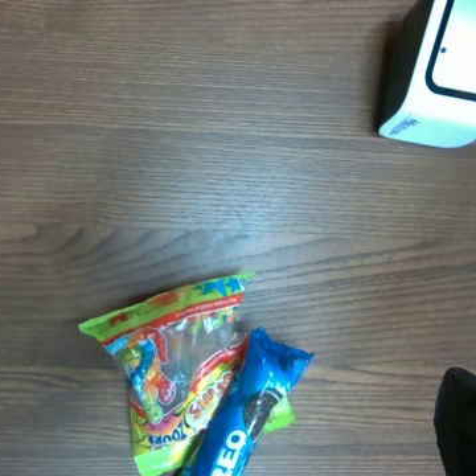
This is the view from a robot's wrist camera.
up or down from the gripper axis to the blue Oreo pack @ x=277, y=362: Down.
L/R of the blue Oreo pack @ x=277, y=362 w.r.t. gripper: Right.
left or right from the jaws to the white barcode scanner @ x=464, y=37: Right.
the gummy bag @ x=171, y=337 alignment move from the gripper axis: 0.025 m left, 0.140 m down.
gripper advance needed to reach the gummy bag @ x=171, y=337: 0.191 m.
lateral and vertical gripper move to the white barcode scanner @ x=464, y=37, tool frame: 0.207 m right, 0.068 m up.
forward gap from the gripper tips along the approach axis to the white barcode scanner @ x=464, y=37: 0.305 m.
